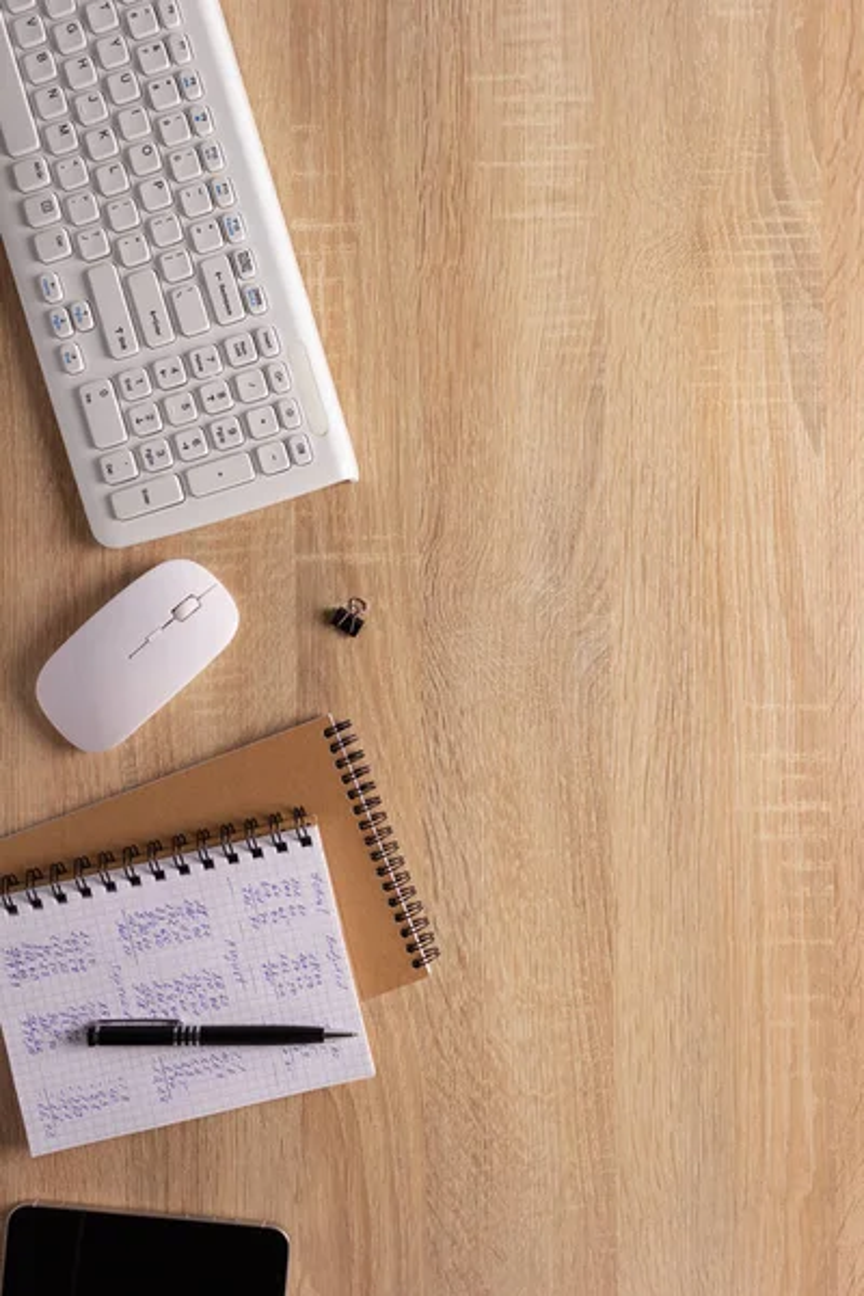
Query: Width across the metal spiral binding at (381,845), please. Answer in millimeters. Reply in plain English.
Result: The metal spiral binding at (381,845) has a width of 15 mm.
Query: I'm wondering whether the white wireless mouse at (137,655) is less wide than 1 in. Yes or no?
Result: No
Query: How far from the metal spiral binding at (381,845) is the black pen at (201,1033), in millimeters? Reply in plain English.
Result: A string stretched from the black pen at (201,1033) to the metal spiral binding at (381,845) would measure 134 mm.
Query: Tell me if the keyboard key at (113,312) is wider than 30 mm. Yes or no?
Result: No
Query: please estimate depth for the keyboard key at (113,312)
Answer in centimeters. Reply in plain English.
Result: The keyboard key at (113,312) has a depth from the camera of 105.5 cm.
